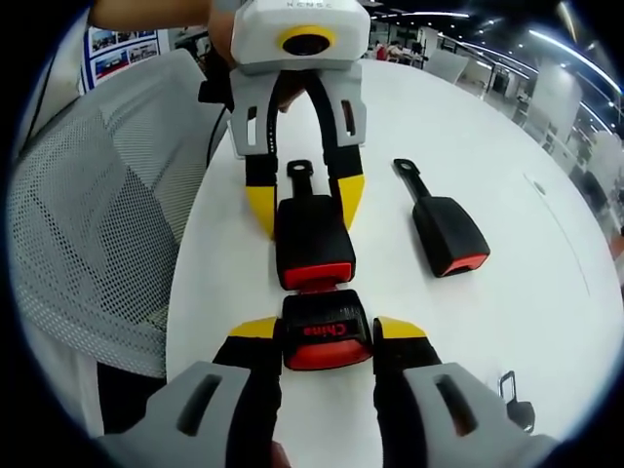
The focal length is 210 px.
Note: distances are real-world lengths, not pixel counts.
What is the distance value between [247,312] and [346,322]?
0.231 feet

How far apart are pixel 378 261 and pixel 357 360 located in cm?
8.3

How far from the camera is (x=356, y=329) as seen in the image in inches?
4.16

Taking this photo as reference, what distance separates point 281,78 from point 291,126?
203 millimetres

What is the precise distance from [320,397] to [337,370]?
0.02 meters

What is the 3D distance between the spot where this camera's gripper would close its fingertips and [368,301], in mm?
37

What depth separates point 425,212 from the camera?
0.532 ft

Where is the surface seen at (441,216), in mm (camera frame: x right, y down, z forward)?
(104, -14, 154)

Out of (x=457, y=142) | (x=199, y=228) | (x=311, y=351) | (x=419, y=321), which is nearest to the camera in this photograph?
(x=311, y=351)

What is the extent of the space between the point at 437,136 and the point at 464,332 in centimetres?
32.6

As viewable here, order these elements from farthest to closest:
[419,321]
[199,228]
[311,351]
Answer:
[199,228]
[419,321]
[311,351]

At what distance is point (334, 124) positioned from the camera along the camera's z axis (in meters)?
0.13

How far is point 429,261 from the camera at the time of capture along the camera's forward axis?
15.5 centimetres

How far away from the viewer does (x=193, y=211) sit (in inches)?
7.52

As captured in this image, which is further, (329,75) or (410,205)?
(410,205)

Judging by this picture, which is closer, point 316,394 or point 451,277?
point 316,394

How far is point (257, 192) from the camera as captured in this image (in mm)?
141

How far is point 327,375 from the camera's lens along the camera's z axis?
0.11 metres

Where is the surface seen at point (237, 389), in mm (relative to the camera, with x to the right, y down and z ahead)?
(-25, 49, 48)

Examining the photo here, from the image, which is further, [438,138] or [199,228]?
[438,138]

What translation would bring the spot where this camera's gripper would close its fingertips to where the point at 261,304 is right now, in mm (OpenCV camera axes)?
(-44, -12, 12)

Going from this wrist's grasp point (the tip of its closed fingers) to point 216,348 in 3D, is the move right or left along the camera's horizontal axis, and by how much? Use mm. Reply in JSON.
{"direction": "left", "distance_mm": 74}

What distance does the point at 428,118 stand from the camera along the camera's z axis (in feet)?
1.12

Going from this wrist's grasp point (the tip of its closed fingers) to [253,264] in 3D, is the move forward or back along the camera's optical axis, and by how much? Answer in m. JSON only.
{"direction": "forward", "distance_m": 0.031}

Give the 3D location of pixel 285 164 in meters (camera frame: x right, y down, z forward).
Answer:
(-0.040, -0.083, 0.235)

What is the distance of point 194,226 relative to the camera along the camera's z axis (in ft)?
0.59

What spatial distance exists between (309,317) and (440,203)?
0.480 feet
